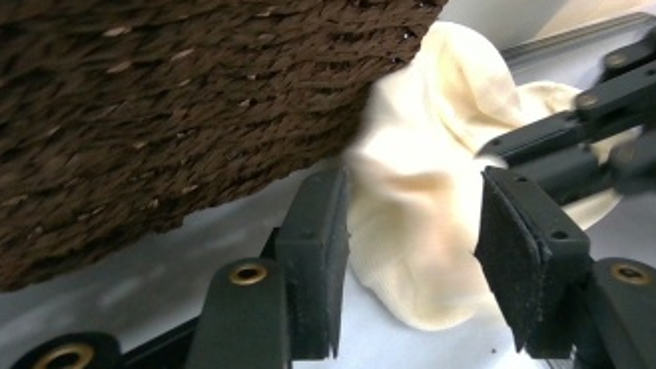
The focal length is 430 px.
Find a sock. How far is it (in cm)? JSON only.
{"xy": [419, 224], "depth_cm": 13.0}
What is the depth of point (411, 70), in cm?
14.2
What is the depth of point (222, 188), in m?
0.137
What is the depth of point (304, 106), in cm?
13.3
